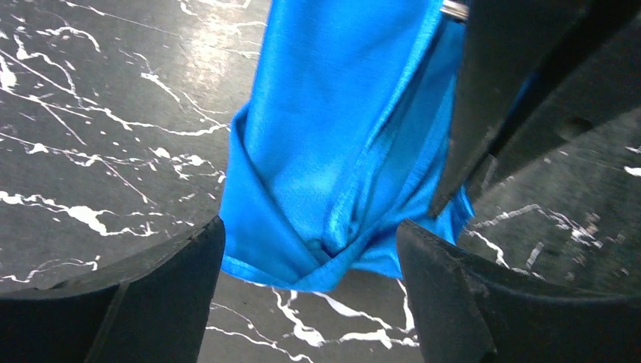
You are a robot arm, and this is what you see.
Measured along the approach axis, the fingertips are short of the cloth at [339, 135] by 5 cm.
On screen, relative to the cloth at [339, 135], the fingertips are lower.
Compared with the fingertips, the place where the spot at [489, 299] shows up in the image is lower.
